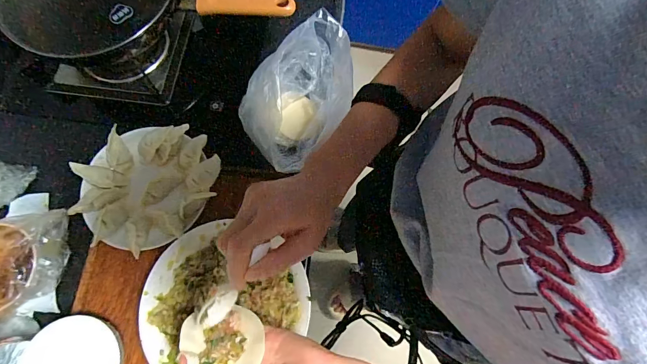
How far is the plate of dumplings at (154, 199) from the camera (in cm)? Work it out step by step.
Edge pixels: (70, 168), (220, 168)
Physical size ≈ 22.1 cm
Size in pixels = 220 − 70 = 150 px
Focal length ≈ 350 px
Distance from the camera = focal length × physical size / size in pixels = 350 × 22.1 / 150 = 51.6 cm
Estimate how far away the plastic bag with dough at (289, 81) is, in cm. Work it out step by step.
Edge pixels: (349, 39), (254, 144)
Physical size ≈ 22.6 cm
Size in pixels = √((349 − 254)² + (144 − 39)²) = 142 px
Distance from the camera = focal length × physical size / size in pixels = 350 × 22.6 / 142 = 55.7 cm
